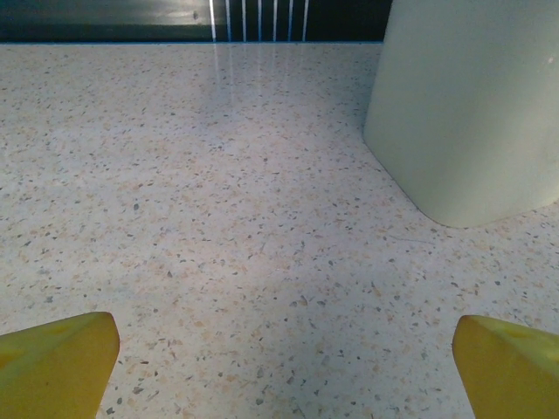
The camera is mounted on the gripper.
From the camera, how far is the spot at 414,132? (Unit: centimeters) -> 21.1cm
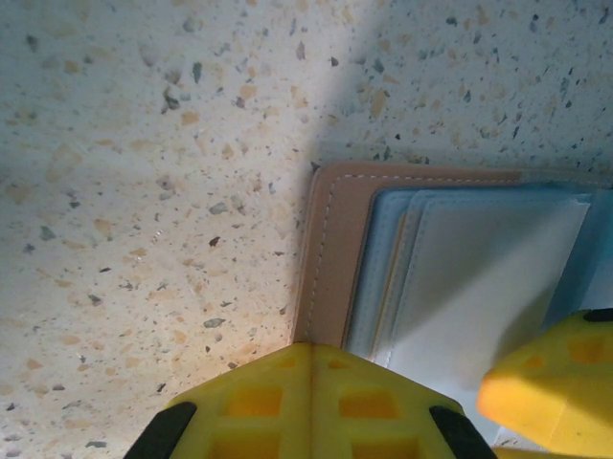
From the camera, how far is the spot at 27,292? (Unit: centimeters) -> 6.5cm
